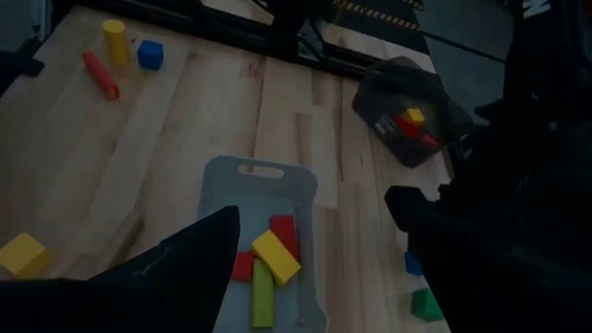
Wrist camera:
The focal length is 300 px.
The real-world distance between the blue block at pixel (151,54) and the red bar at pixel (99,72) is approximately 8 centimeters.
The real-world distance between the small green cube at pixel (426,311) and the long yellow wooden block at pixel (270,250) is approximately 22 centimeters.
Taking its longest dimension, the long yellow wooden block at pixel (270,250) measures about 6 centimeters.
